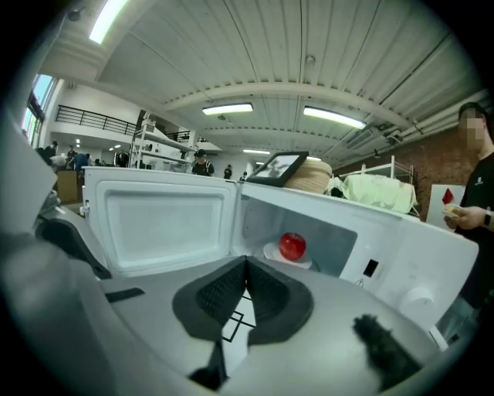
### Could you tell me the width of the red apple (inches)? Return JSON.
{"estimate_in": 2.9}

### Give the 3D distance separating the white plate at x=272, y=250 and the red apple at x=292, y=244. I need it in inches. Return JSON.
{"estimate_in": 2.8}

